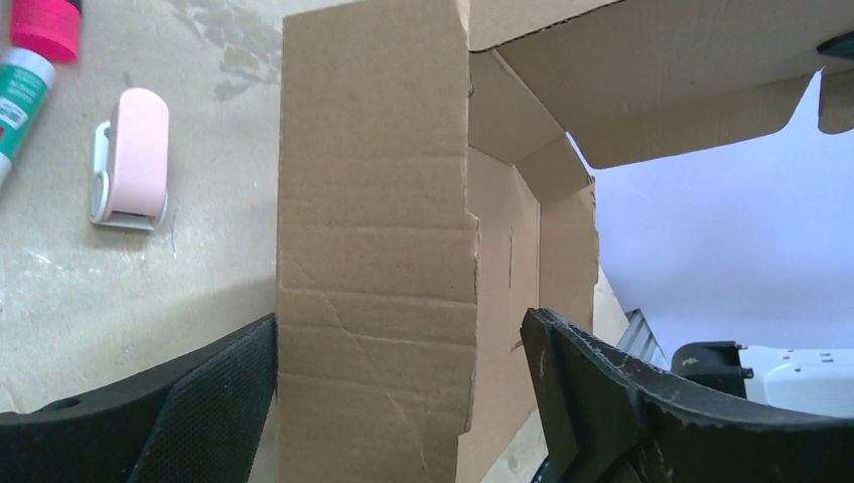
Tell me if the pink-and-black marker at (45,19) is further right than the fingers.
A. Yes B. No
B

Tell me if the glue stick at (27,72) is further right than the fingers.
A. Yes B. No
B

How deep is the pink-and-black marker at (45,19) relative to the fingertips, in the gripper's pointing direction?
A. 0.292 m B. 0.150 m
B

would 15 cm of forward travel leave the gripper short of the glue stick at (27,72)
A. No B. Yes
A

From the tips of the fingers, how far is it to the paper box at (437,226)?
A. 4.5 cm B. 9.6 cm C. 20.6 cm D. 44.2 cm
A

